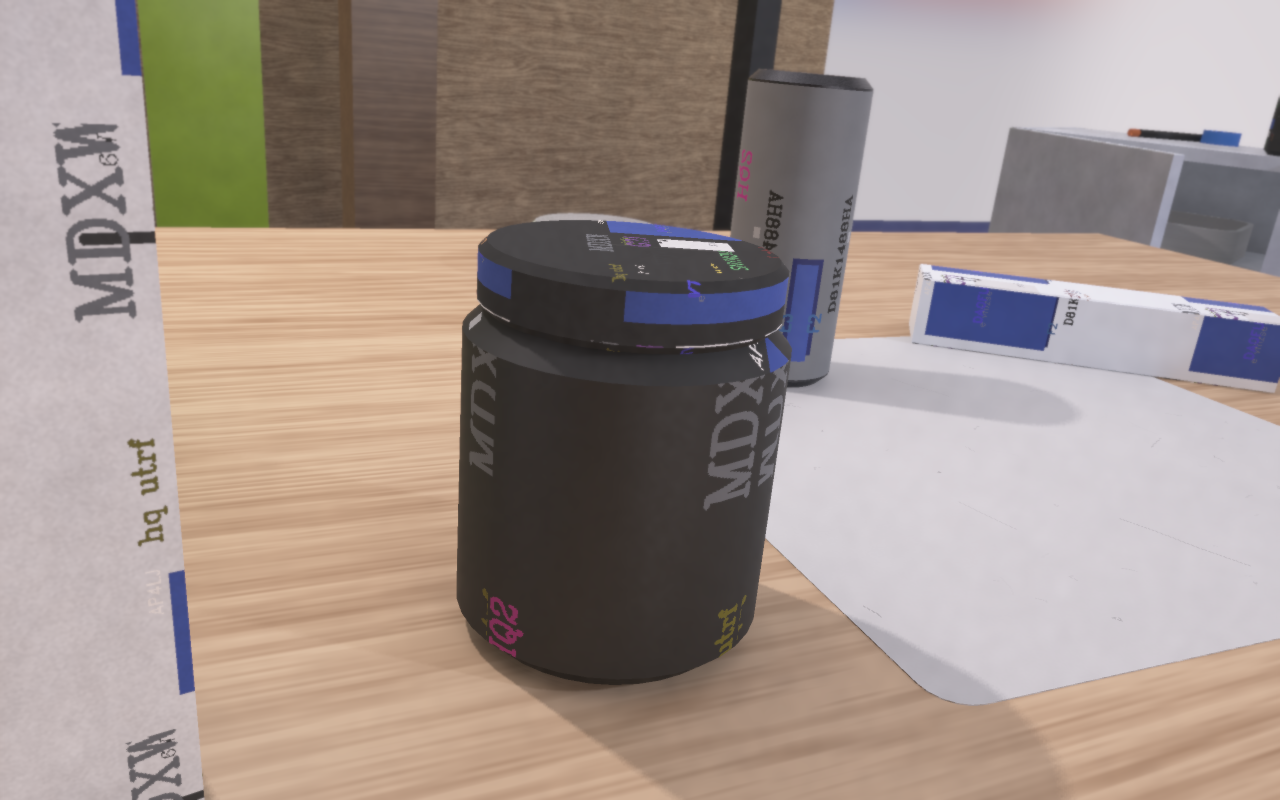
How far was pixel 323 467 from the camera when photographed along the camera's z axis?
1.035ft

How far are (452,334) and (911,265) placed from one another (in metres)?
0.415

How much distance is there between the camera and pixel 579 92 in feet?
12.811

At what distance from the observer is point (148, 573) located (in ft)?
0.489

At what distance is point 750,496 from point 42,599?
0.134m

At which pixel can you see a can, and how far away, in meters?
(803, 196), 0.400 meters

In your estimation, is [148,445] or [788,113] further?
[788,113]

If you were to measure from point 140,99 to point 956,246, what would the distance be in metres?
0.804

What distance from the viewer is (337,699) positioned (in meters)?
0.207

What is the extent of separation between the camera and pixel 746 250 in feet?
0.740

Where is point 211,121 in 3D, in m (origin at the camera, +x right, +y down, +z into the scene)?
(-0.742, -0.482, 1.664)

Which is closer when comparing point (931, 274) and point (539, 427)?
point (539, 427)

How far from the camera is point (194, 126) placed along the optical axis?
1656 millimetres

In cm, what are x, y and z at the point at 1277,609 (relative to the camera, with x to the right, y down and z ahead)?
(18.5, 6.1, 27.9)

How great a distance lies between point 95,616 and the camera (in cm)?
14.6

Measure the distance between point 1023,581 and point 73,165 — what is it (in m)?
0.258

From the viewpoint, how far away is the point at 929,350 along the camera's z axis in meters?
0.514

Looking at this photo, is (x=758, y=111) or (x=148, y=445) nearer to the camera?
(x=148, y=445)

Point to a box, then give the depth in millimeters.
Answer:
(1098, 327), 499 millimeters
